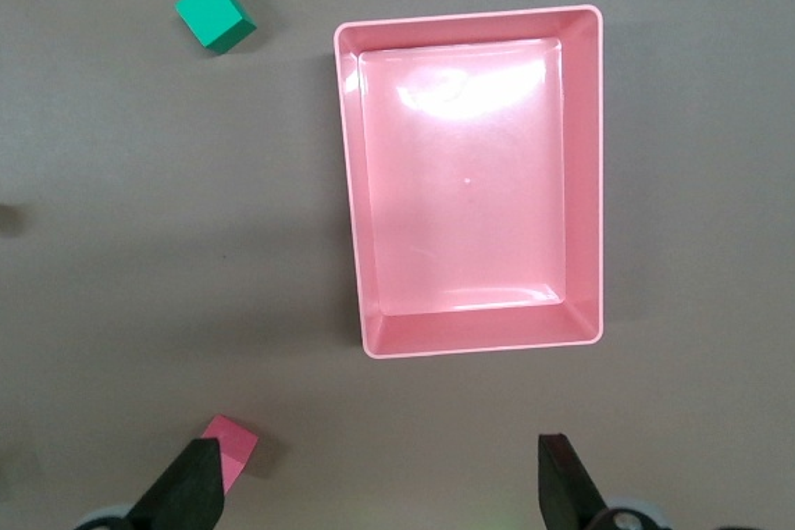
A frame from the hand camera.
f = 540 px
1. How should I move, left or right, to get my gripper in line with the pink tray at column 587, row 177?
right
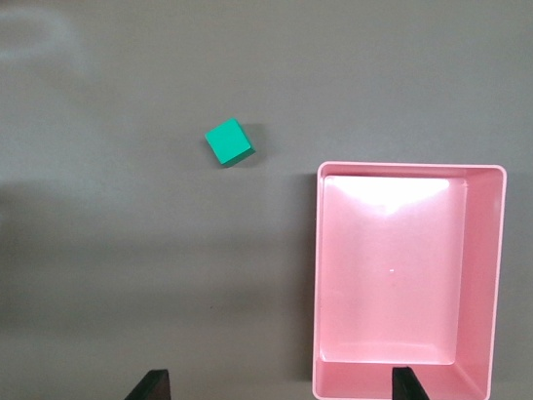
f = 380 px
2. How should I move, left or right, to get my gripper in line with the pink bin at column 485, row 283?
right
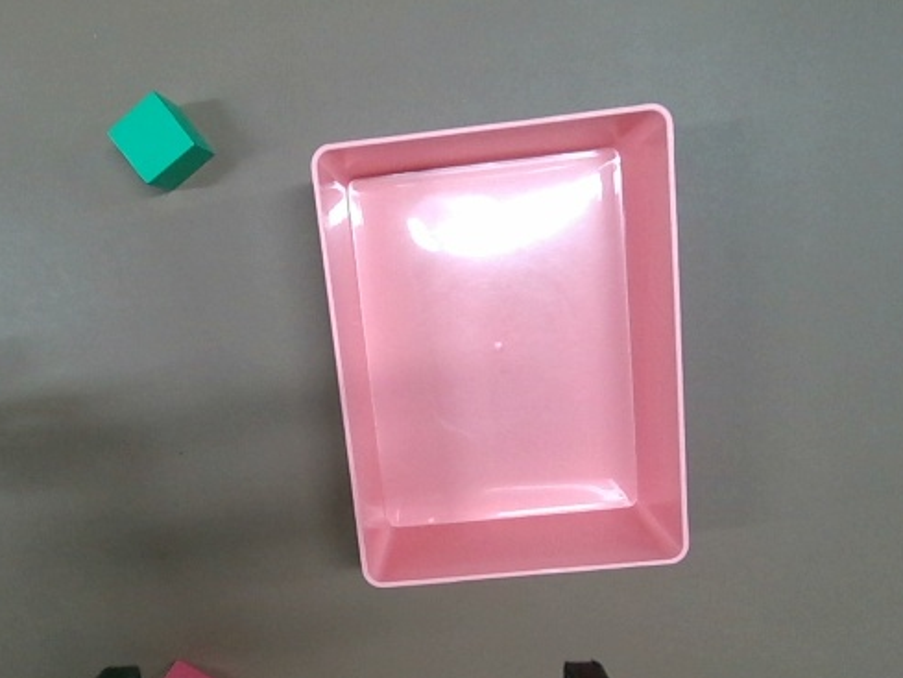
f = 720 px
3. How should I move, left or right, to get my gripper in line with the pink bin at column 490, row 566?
right
